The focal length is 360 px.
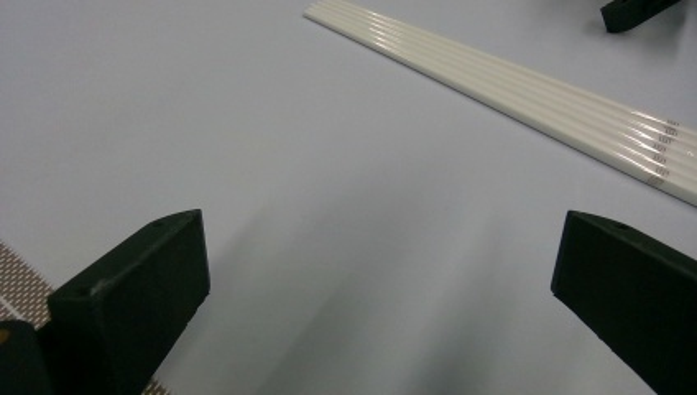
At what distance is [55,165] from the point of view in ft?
0.54

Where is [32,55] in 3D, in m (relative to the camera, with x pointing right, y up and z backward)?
(-0.186, 0.084, -0.208)

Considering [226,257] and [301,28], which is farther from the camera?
[301,28]

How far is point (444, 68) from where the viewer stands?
0.20 meters

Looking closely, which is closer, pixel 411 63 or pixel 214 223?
pixel 214 223

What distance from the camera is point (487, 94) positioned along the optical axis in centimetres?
19.3

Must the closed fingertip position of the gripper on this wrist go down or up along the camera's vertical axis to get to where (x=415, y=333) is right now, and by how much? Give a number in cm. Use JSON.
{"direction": "down", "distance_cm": 4.1}

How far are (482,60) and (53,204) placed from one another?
230mm

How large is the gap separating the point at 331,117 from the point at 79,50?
0.16 meters

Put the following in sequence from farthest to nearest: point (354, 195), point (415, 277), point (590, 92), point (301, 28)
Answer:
point (301, 28), point (590, 92), point (354, 195), point (415, 277)

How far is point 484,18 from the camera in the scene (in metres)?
0.24

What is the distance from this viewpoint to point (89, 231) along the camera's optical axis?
14.7 cm

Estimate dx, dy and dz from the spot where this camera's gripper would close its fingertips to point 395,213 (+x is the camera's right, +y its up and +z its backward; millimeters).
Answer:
(11, 1, -42)

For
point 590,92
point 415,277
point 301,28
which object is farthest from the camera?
point 301,28

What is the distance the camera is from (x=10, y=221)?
148 mm

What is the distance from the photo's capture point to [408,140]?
178 millimetres

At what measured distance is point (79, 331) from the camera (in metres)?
0.05

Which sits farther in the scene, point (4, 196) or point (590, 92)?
point (590, 92)

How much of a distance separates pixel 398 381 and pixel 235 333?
0.06 meters

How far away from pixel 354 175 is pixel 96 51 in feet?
0.58

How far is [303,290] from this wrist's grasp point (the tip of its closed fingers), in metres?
0.04

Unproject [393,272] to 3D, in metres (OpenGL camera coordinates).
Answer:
(0.018, -0.029, -0.141)

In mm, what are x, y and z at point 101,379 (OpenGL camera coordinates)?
(-39, -29, -56)

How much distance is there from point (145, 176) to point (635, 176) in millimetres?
229

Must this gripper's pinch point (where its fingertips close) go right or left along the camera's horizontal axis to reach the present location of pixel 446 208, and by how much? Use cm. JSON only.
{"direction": "right", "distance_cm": 3.3}

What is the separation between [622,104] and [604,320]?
0.18 meters

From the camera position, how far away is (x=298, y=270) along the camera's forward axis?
0.14 m
